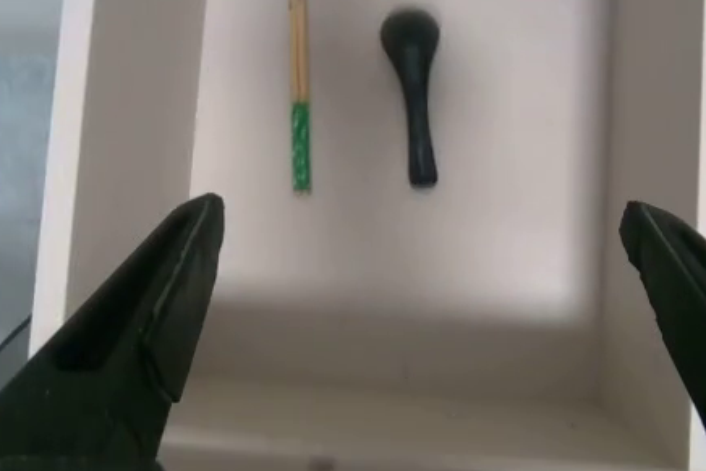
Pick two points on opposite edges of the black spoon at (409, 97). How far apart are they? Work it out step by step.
Actual size ≈ 13.3 cm
Endpoints: (409, 10), (409, 182)
Size in pixels = 182 - 10 = 172 px
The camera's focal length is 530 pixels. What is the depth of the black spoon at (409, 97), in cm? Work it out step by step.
Distance = focal length · actual size / size in pixels = 530 · 13.3 / 172 = 41.0 cm
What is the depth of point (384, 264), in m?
0.418
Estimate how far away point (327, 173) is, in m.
0.423
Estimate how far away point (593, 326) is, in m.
0.404
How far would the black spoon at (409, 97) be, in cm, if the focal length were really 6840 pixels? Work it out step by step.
Distance = focal length · actual size / size in pixels = 6840 · 13.3 / 172 = 528.9 cm
